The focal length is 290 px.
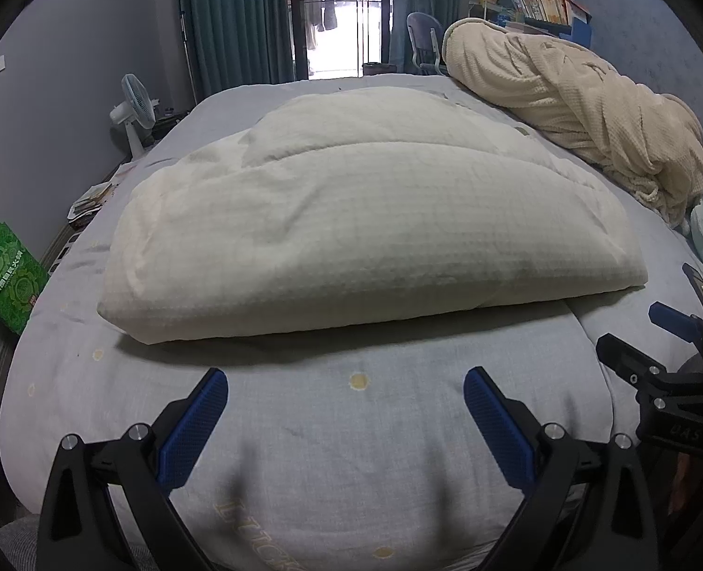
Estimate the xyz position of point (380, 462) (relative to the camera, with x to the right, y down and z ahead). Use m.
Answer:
(0.016, 0.096, 0.134)

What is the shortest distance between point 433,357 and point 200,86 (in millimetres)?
2638

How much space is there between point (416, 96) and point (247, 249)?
0.712ft

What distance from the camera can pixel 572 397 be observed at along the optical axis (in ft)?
0.48

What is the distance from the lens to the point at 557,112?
0.57m

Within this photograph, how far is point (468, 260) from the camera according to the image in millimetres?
154

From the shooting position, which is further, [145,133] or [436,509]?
[145,133]

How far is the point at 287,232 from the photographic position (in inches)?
5.95

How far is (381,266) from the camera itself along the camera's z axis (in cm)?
14.9

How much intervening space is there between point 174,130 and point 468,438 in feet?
2.94

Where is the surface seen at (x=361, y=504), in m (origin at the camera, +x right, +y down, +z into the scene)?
(0.005, 0.114, 0.119)

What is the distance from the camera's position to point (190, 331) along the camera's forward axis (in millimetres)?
154

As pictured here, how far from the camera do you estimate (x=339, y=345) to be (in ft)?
0.60

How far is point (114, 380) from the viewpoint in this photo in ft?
0.51

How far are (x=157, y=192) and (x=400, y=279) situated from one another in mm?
191

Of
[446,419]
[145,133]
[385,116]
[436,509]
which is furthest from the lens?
[145,133]

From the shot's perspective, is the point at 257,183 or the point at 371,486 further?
the point at 257,183

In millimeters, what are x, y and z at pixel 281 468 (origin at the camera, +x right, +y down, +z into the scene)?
(-38, 100, 131)

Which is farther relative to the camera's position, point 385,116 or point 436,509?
point 385,116

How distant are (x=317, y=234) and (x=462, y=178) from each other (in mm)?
96

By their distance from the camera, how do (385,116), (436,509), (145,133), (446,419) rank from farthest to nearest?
1. (145,133)
2. (385,116)
3. (446,419)
4. (436,509)

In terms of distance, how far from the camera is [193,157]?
21.2 cm

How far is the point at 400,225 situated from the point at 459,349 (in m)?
0.09
